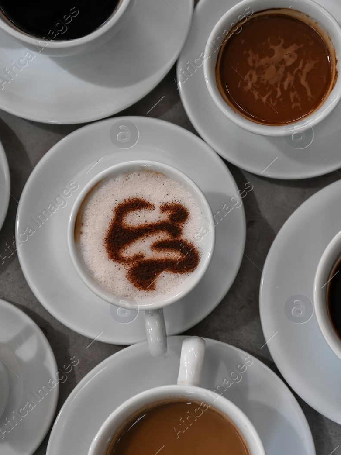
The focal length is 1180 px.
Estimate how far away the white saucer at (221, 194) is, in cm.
74.4
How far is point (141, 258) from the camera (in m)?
0.72
